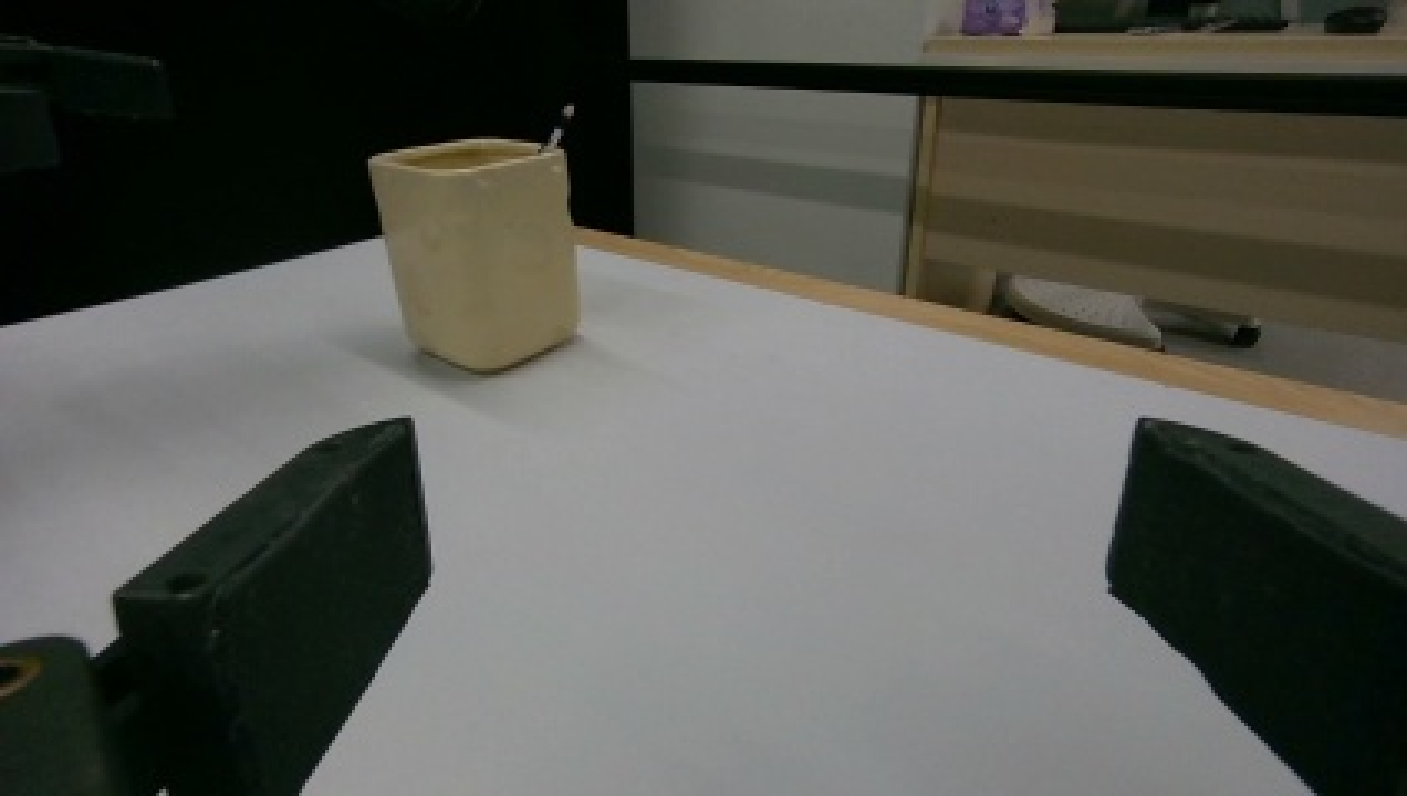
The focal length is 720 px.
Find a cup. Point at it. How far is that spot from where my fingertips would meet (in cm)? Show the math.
Where the fingertips would meet: at (758, 452), depth: about 11.2 cm
Cup: at (479, 250), depth: about 35.8 cm
Forward = object depth - fingertip depth = 35.8 - 11.2 = 24.6 cm
Right of the fingertips: about -11.9 cm
Down from the fingertips: about -8.3 cm
Distance = sqrt(forward^2 + right^2 + down^2) = sqrt(24.6^2 + (-11.9)^2 + (-8.3)^2) = 28.6 cm
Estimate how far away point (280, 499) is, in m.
0.070
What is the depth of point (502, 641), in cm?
22.6
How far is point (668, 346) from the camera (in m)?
0.423
